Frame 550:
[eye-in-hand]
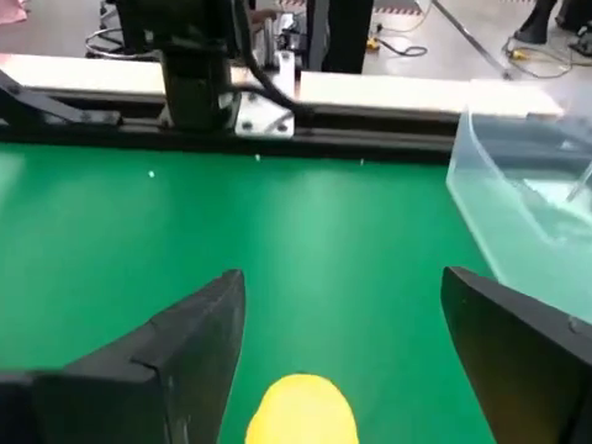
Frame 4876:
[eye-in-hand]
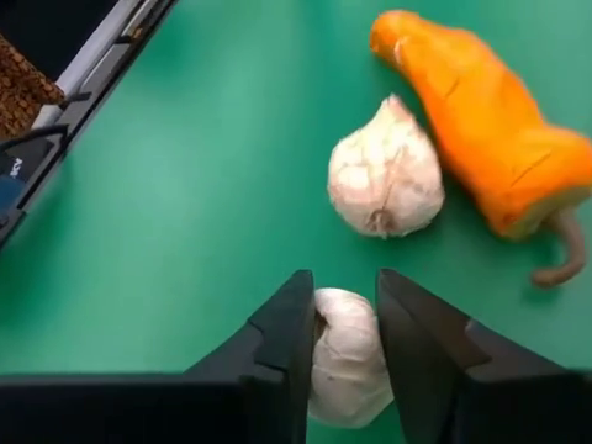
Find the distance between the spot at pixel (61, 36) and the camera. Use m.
1.995 meters
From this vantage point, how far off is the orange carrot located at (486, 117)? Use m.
0.120 meters
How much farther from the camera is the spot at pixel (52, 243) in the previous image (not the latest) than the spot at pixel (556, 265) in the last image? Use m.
0.136 meters
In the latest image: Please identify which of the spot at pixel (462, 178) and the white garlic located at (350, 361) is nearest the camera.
the white garlic located at (350, 361)
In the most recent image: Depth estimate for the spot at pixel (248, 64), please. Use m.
0.243 meters
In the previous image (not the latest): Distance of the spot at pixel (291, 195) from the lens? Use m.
0.317 meters
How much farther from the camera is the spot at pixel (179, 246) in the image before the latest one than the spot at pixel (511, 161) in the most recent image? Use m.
0.159 meters
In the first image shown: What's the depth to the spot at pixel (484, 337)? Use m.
0.085 meters
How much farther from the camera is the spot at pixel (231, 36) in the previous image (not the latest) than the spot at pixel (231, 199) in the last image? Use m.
0.109 meters
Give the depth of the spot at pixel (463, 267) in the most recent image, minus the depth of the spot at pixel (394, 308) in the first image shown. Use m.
-0.103 meters
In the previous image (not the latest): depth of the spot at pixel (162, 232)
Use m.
0.278 meters
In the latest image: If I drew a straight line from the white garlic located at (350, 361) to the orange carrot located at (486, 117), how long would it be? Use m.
0.082 meters
